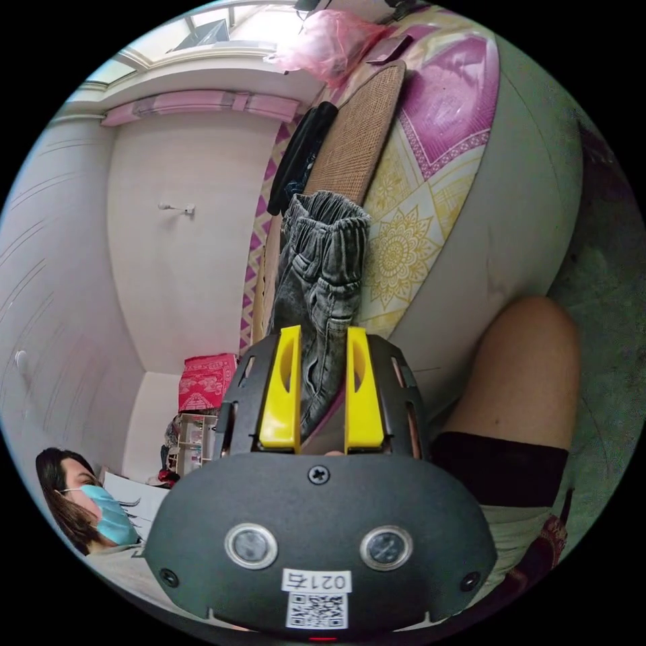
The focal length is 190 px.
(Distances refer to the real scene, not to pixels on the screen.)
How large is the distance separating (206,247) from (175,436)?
3.51 metres

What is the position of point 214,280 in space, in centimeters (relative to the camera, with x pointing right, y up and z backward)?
(-184.4, 81.3, -291.3)

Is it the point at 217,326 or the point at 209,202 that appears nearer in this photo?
the point at 209,202

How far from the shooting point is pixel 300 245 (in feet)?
1.20

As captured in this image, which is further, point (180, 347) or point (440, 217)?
point (180, 347)

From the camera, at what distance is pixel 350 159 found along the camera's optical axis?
0.32m

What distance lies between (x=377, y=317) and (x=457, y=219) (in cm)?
16.3

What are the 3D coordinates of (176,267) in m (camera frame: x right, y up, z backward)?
(-2.412, 1.000, -2.530)

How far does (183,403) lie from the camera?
3018 mm

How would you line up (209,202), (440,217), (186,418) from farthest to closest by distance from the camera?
(186,418) → (209,202) → (440,217)

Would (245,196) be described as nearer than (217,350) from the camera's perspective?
Yes

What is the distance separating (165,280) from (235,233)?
4.950ft

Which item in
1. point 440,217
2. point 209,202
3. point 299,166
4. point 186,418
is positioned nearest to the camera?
point 440,217

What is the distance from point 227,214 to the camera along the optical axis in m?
2.35

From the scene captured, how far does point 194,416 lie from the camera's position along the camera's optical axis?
3.11m

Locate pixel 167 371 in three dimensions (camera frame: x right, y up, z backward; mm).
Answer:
(-3814, -1078, -3740)

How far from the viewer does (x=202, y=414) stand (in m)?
3.18

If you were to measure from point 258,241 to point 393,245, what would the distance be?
301.0 cm

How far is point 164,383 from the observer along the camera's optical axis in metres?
3.56

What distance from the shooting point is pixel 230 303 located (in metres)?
3.27

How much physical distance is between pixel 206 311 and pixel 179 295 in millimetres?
606

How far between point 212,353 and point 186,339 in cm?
67.7

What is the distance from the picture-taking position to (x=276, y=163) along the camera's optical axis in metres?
2.08
